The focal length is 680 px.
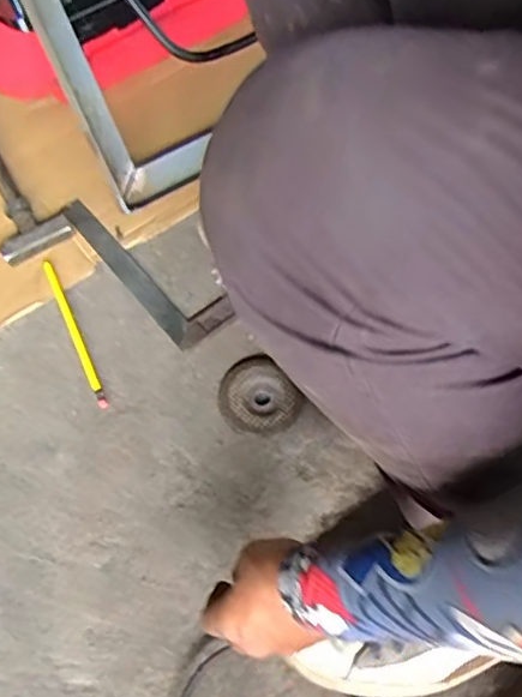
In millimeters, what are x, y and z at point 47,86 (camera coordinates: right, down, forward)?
(-274, -333, 864)

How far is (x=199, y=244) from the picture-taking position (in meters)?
0.763

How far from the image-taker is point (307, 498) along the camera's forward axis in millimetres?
632

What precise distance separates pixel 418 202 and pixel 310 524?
433mm

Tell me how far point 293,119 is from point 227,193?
36 millimetres

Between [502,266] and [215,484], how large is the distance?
0.441m

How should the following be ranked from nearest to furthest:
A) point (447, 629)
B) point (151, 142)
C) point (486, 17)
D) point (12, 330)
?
point (447, 629) < point (486, 17) < point (12, 330) < point (151, 142)

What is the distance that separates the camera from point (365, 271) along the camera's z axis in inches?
10.02

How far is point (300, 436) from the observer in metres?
0.653

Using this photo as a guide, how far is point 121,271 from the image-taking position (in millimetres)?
749

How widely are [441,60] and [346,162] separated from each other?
5.1 centimetres

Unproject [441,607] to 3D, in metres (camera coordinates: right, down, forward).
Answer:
(0.082, 0.120, 0.315)

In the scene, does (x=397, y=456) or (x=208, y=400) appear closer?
(x=397, y=456)

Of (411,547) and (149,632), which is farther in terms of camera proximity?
(149,632)

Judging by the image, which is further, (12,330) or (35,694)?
(12,330)

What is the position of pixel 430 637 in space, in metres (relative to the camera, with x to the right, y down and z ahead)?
(0.083, 0.144, 0.338)

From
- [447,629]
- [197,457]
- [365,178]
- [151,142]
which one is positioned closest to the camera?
[365,178]

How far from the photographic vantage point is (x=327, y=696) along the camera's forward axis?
0.553 metres

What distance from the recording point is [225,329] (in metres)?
0.711

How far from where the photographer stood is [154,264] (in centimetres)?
75.4

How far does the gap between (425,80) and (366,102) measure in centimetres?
2.2

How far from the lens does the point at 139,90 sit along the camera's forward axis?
869 millimetres

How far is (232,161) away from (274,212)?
27 millimetres
